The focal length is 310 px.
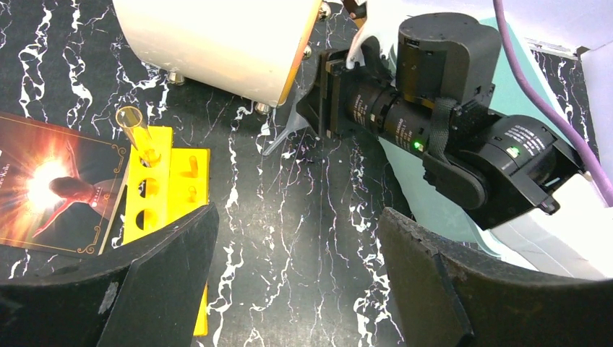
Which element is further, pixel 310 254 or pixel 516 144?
pixel 310 254

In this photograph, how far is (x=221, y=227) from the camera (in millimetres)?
413

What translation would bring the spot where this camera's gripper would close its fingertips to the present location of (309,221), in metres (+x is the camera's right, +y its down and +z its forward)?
(0.014, 0.046, 0.296)

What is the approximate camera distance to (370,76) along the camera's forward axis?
1.040ft

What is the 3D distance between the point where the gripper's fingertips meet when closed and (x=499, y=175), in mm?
156

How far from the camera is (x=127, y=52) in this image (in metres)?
0.432

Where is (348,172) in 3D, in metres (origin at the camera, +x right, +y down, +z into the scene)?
(0.073, -0.006, 0.477)

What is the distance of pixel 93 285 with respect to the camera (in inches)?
2.47

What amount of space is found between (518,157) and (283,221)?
0.291m

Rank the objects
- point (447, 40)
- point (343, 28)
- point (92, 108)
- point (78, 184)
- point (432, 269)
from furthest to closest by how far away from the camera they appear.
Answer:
1. point (343, 28)
2. point (92, 108)
3. point (78, 184)
4. point (447, 40)
5. point (432, 269)

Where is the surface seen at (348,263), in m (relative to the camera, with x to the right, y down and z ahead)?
(0.067, 0.124, 0.446)

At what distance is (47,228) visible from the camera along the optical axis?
35.6 cm

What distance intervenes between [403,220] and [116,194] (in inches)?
14.54

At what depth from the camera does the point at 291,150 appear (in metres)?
0.462

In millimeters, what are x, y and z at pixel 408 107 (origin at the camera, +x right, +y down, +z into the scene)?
(95, -61, 276)

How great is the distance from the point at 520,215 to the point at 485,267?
17.6 centimetres

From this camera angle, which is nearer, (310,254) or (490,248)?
(490,248)

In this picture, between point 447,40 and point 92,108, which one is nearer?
point 447,40

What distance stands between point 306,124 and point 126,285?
415mm

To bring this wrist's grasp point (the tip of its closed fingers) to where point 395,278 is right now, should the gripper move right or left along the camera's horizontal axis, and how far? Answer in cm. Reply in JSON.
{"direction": "right", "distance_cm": 4.0}

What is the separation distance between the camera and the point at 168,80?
429mm

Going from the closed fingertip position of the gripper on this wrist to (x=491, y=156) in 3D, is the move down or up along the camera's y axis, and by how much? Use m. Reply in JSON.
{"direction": "up", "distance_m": 0.032}

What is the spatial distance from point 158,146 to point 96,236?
144mm

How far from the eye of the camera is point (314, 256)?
436 mm

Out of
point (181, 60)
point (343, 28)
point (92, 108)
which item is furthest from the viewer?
point (343, 28)

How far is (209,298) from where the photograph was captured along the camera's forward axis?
0.391m

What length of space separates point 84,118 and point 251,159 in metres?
0.220
